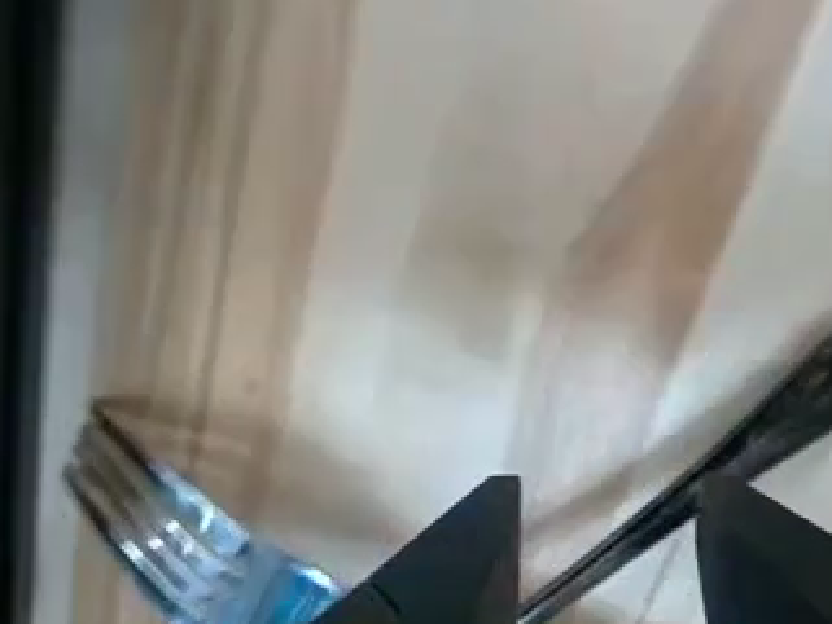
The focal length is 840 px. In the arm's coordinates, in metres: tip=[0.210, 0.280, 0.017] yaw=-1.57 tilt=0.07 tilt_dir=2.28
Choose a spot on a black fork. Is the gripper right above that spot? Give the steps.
Black fork: pixel (799, 402)
Where the gripper would land: (617, 433)
Offset right in the picture: about 0.027 m
Offset up in the picture: about 0.007 m
Picture right, in the arm's axes = (cos(yaw), sin(yaw)) = (cos(-1.57), sin(-1.57)) = (0.001, -1.000)
Picture up, in the arm's axes = (-sin(yaw), cos(yaw)) = (1.000, 0.001)
Move = offset right * picture right + offset up * picture up = 0.027 * (0.001, -1.000) + 0.007 * (1.000, 0.001) = (0.007, -0.027) m
Goal = tip + move = (0.210, 0.280) + (0.007, -0.027) = (0.217, 0.253) m
Distance to move = sqrt(0.007^2 + (-0.027)^2) = 0.028 m
Lined up (within 0.02 m)? 0.028 >= 0.02, so no
